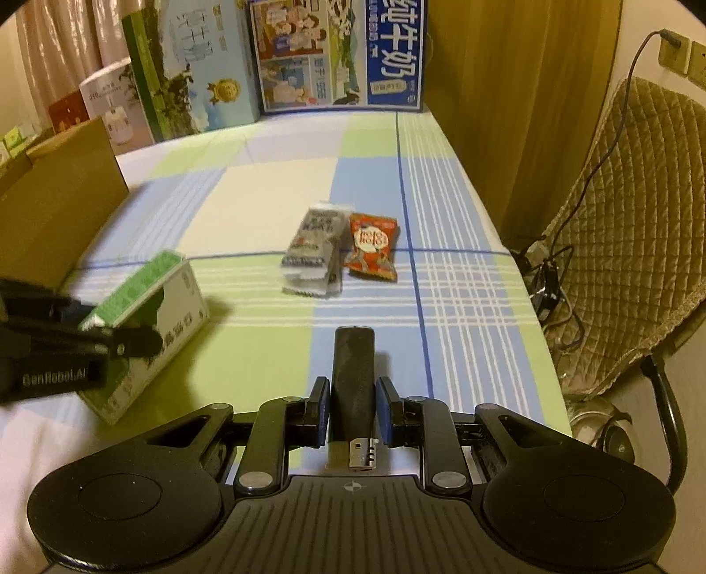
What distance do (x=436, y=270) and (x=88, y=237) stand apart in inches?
15.85

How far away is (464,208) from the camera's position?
31.1cm

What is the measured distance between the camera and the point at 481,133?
2.000ft

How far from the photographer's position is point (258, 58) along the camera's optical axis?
42.1 centimetres

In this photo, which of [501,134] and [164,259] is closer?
[164,259]

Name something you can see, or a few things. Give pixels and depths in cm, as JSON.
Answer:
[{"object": "black bar", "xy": [353, 380], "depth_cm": 14.6}, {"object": "red-orange packet", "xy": [372, 247], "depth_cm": 25.7}, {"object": "grey packet", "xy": [316, 247], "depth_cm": 24.8}]

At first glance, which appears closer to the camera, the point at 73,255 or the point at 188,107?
the point at 73,255

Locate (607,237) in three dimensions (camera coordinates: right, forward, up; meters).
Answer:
(0.523, 0.519, 0.139)

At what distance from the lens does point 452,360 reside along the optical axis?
0.682 feet

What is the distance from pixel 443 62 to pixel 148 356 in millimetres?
661

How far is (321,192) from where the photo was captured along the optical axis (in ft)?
1.097

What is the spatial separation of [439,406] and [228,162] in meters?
0.427

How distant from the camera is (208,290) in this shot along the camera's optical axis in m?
0.255

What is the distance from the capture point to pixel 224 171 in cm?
38.3

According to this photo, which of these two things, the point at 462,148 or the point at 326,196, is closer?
the point at 326,196

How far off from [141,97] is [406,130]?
0.464 meters

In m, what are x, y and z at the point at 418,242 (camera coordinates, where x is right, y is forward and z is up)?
(0.057, 0.281, 0.055)

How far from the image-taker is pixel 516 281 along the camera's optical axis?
0.820ft
